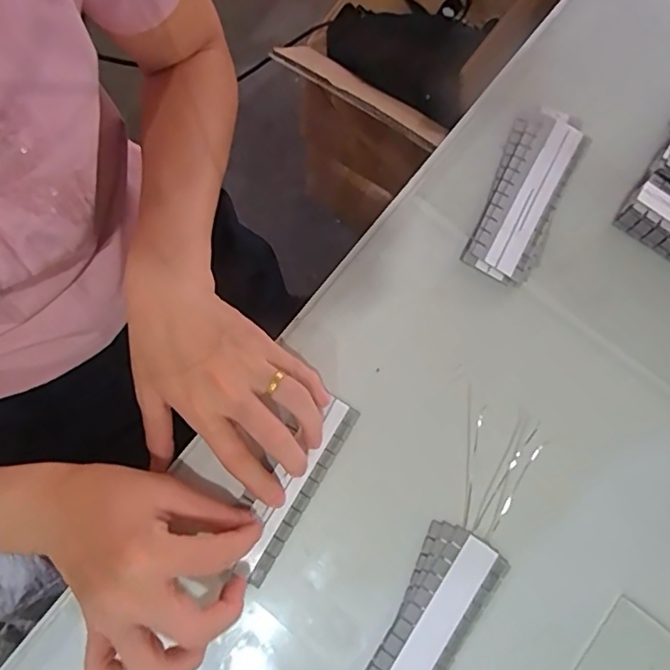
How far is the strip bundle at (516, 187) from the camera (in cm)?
40.1
